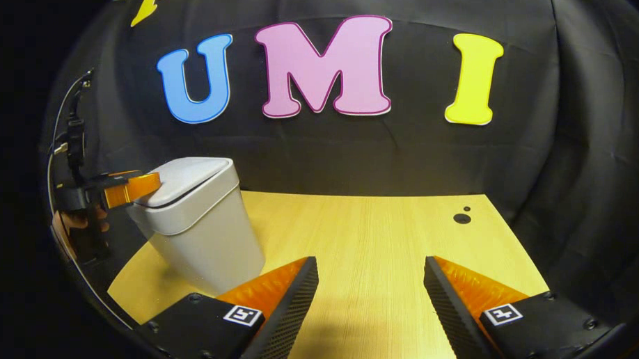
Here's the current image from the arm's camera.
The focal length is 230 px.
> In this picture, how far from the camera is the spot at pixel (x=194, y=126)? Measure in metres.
0.674 m
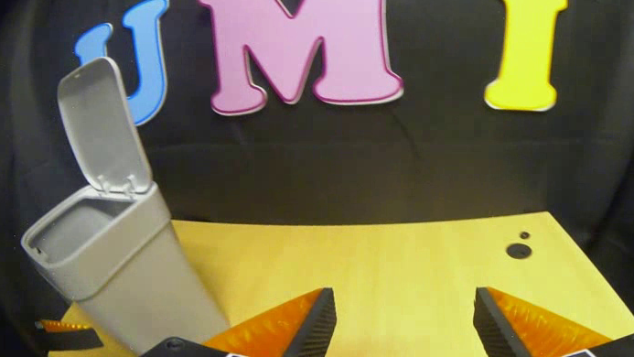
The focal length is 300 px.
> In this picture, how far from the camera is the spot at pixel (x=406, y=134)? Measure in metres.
0.529 m
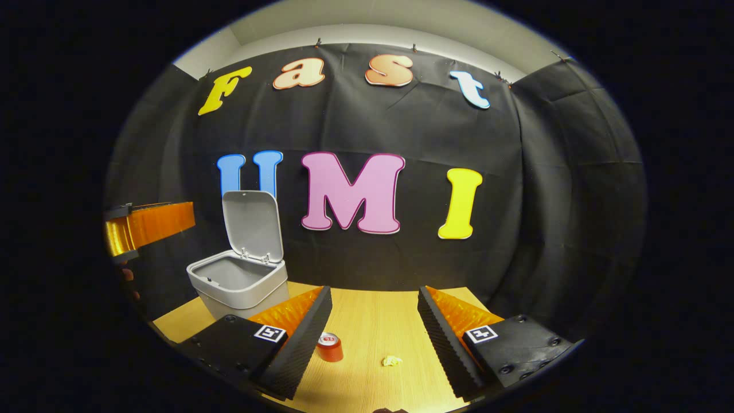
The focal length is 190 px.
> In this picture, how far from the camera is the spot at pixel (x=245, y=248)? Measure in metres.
0.403 m
